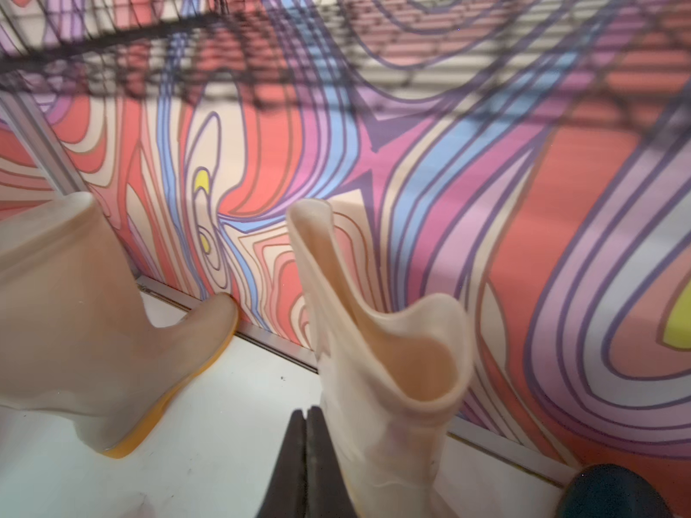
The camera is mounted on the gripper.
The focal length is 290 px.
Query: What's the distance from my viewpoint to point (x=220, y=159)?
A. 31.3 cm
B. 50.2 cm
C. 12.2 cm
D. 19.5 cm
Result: A.
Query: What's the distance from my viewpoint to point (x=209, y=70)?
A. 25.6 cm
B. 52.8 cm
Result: A.
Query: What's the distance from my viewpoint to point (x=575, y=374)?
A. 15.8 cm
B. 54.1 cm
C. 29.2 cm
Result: C.
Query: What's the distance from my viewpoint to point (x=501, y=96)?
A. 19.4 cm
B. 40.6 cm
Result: A.
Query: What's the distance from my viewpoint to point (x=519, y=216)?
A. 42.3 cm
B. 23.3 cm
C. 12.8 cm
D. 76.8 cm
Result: B.
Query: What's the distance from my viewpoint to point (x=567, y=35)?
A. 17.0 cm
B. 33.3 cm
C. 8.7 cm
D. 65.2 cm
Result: A.
